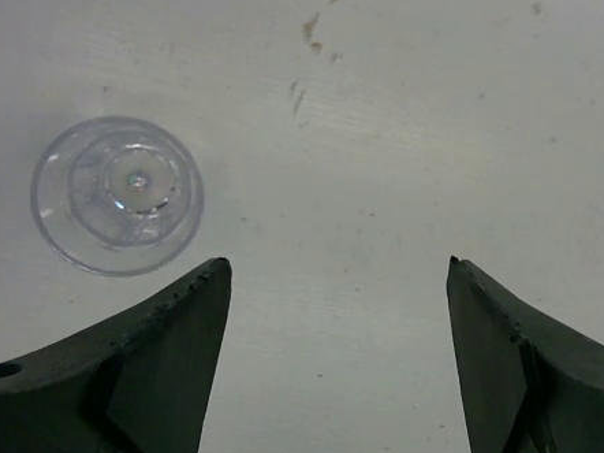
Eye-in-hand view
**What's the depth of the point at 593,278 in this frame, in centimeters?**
~44.5 cm

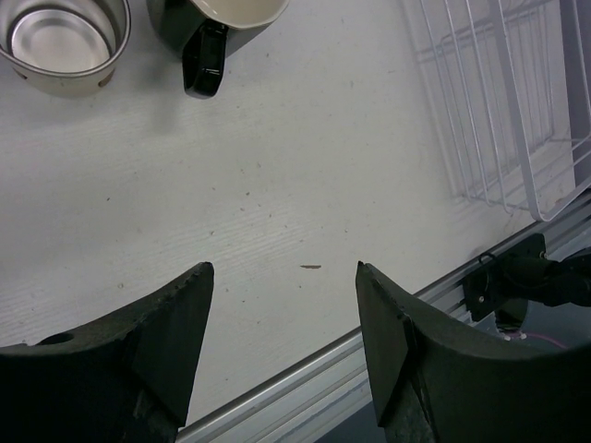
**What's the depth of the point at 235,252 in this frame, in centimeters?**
~34.2 cm

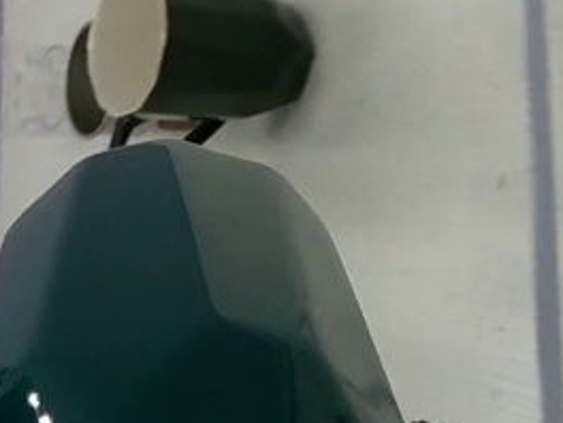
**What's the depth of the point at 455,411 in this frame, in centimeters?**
~42.1 cm

